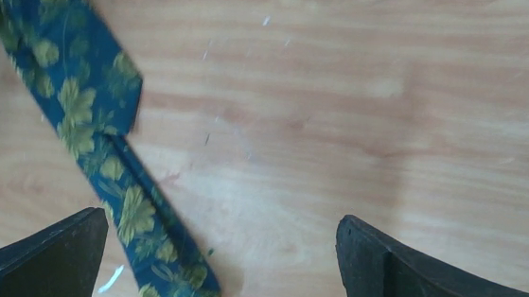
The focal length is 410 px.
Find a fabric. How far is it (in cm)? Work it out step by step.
Position in the image: (78, 72)
Opposite edges: (59, 135), (140, 89)
Size in the image = sqrt((140 - 59)^2 + (135 - 89)^2) = 93 px
Physical size: about 8.3 cm
Distance = focal length * physical size / size in the image = 410 * 8.3 / 93 = 36.6 cm
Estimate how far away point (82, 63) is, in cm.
34.6
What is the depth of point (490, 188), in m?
0.256
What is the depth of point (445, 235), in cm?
26.3
